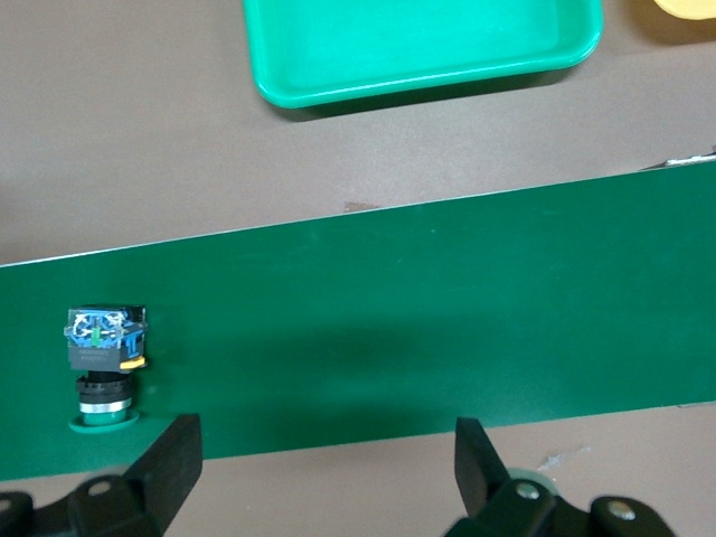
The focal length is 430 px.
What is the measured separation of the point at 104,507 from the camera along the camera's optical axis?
9.9 centimetres

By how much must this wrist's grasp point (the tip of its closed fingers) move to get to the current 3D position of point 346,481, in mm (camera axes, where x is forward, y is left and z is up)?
(194, 1, -116)

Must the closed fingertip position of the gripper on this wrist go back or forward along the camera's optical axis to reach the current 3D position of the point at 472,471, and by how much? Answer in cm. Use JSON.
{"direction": "back", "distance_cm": 4.0}

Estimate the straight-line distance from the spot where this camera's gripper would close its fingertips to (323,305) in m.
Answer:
0.123

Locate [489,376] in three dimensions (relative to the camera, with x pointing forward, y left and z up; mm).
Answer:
(276, -82, -68)

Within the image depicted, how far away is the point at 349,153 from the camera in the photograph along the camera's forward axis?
342mm

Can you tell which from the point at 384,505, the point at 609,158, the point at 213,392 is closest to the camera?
the point at 213,392

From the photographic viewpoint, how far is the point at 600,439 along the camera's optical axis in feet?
1.125

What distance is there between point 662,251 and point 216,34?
1.177 ft

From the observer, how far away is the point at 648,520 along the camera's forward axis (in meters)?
0.092

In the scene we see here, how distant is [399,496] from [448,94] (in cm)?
32.6

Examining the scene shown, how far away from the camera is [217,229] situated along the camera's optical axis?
35.3 centimetres

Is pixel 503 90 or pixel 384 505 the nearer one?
pixel 503 90

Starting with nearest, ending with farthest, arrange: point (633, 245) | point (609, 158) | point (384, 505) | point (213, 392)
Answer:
point (633, 245)
point (213, 392)
point (609, 158)
point (384, 505)

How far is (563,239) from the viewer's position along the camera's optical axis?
0.880ft

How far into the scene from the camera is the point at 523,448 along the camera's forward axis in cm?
34.7

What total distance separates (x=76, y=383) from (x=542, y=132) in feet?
1.231

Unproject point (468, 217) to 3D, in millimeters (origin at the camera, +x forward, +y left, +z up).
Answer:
(272, -67, 33)

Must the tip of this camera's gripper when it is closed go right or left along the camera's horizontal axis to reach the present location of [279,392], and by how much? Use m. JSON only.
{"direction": "left", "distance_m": 0.043}

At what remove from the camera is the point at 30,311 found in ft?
0.962

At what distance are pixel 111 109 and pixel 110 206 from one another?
0.261 ft

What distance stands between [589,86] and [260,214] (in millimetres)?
274

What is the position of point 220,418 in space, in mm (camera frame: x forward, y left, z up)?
(289, 94, -100)

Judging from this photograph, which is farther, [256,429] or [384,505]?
[384,505]

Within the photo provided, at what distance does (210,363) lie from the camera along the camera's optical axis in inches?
11.31

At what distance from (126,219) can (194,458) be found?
27.5 cm

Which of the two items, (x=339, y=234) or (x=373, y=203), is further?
(x=373, y=203)
